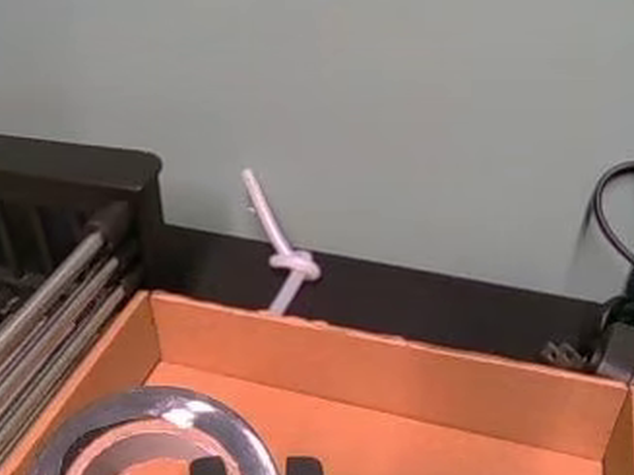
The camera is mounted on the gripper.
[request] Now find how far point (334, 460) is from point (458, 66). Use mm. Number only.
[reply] 180
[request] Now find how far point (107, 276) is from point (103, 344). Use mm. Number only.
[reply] 28
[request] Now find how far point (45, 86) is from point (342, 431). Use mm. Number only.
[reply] 268
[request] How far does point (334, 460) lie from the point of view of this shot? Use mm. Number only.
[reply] 300
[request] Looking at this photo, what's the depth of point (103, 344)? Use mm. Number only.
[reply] 300
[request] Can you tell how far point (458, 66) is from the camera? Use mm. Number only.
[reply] 350
